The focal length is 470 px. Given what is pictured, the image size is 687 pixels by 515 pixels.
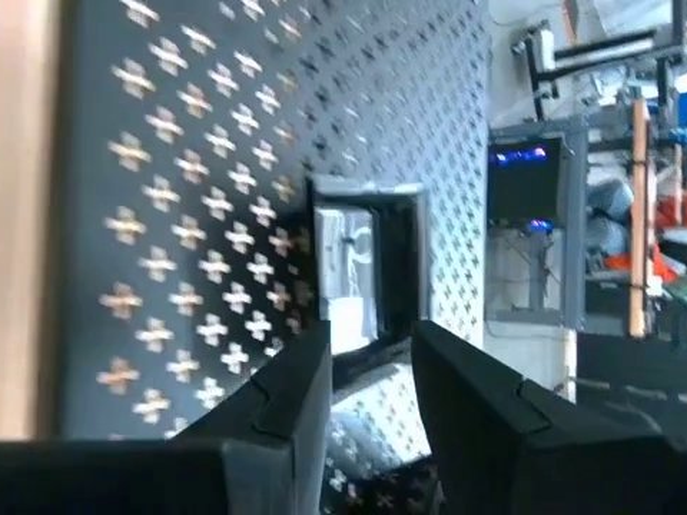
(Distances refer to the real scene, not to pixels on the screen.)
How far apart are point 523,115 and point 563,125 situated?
699 millimetres

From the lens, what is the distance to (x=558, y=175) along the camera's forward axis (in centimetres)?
235.1

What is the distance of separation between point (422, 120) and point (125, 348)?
0.463 ft

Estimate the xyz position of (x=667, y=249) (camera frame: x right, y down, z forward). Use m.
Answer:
(1.691, -0.041, 2.445)

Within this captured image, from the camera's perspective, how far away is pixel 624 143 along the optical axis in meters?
2.51

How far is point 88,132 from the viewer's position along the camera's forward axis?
0.301 ft

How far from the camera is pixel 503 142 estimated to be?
2.58 metres

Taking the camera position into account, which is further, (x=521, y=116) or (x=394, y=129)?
(x=521, y=116)

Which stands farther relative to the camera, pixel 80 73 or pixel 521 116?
pixel 521 116

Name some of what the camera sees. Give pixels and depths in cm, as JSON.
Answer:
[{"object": "small square plate", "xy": [359, 272], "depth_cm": 15.5}]

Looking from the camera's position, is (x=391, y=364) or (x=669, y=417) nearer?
(x=391, y=364)

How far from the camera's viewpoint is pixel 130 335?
0.10 meters

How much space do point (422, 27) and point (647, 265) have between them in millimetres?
2547

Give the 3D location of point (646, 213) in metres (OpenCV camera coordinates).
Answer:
(1.487, -0.215, 2.302)

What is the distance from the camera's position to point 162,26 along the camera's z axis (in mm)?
104

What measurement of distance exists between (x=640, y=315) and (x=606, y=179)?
2.488ft

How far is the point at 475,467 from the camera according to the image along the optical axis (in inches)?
2.80

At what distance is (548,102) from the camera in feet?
10.68
